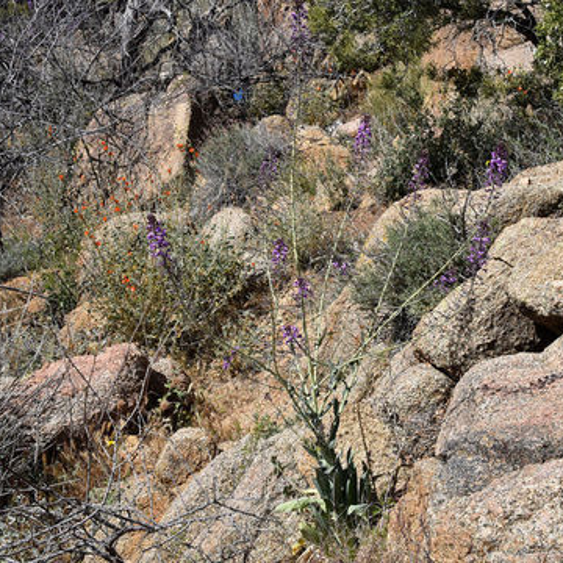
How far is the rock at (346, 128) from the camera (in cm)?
871.1
